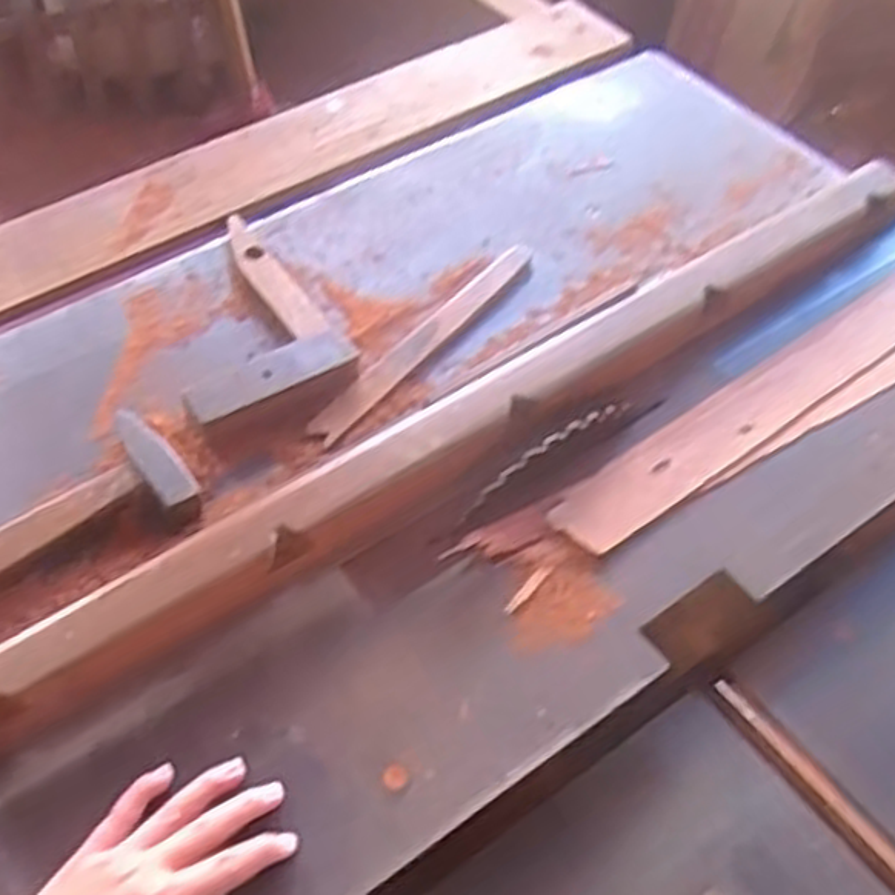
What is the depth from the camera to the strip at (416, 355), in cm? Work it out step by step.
Edges: (315, 437), (528, 249)
Actual span across the line of sight ≈ 21.8 cm
Span in pixels = sqrt((528 - 315)^2 + (437 - 249)^2) = 284 px
Focal length ≈ 1010 px
Depth = focal length * actual span / span in pixels = 1010 * 21.8 / 284 = 77.5 cm
